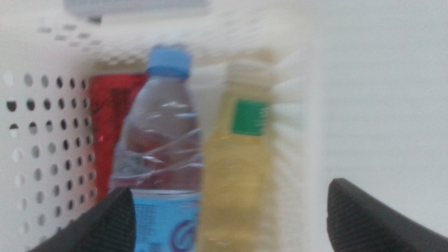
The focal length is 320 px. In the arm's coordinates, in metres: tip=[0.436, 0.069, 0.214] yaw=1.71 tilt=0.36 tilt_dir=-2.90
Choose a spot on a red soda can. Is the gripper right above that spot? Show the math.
Red soda can: pixel (112, 122)
Spot straight below the gripper: (237, 156)
Offset right in the image ≈ -0.102 m
Offset up in the image ≈ 0.036 m
Image right, in the arm's axes = (cos(yaw), sin(yaw)) = (cos(1.71), sin(1.71)) = (-0.139, 0.990)
Image up, in the arm's axes = (-sin(yaw), cos(yaw)) = (-0.990, -0.139)
Move = offset right × image right + offset up × image up = -0.102 × (-0.139, 0.990) + 0.036 × (-0.990, -0.139) = (-0.021, -0.106) m
Goal = tip + move = (0.436, 0.069) + (-0.021, -0.106) = (0.415, -0.037) m
Distance to move = √((-0.021)² + (-0.106)²) = 0.108 m
Lined up (within 0.02 m)? 0.108 ≥ 0.02, so no
